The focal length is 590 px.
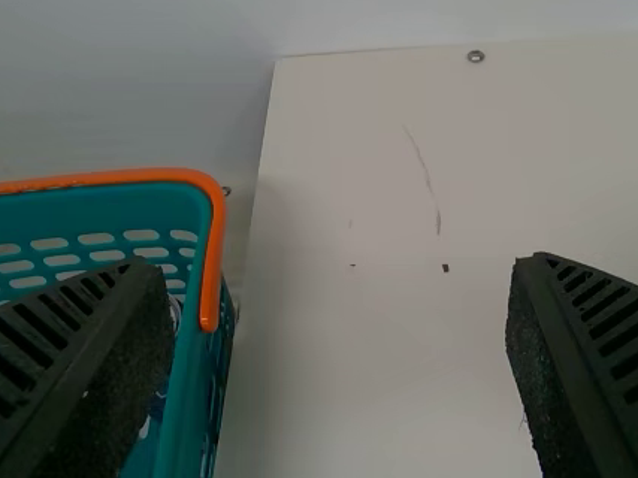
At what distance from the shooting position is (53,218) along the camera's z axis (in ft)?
1.356

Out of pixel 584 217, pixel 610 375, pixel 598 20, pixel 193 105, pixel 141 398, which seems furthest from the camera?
pixel 193 105

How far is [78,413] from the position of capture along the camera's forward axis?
3.39 inches

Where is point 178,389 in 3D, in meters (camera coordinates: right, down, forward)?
(-0.061, 0.066, 0.265)

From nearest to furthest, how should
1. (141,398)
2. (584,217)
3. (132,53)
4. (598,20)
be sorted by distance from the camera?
(141,398)
(584,217)
(598,20)
(132,53)

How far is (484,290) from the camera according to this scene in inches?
13.52

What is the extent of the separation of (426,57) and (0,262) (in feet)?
1.183

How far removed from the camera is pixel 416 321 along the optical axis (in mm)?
340

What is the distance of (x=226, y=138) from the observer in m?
0.582

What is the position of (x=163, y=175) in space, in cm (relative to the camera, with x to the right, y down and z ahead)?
(-9.7, -4.1, 37.9)

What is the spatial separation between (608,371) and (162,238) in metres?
0.369

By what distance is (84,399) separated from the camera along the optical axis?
88mm

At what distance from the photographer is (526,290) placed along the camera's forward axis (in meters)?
0.102

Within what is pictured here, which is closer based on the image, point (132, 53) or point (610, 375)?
point (610, 375)

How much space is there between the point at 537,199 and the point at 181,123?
349mm

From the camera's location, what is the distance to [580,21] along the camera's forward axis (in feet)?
1.486

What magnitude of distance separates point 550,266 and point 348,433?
226 millimetres

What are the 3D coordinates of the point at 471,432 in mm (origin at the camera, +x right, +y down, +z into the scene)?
(79, 100, 299)

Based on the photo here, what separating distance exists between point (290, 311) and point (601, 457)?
0.965 ft

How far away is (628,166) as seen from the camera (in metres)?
0.378

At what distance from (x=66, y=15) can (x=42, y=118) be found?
0.418 ft

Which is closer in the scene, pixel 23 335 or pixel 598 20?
pixel 23 335

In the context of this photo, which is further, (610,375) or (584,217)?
(584,217)
